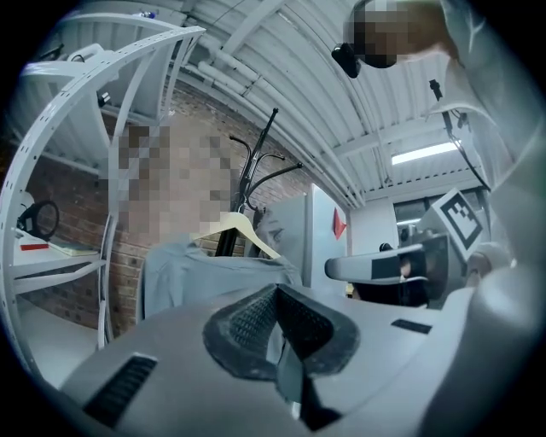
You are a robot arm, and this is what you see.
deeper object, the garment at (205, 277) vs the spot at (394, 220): The spot at (394, 220)
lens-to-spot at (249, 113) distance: 1.2m
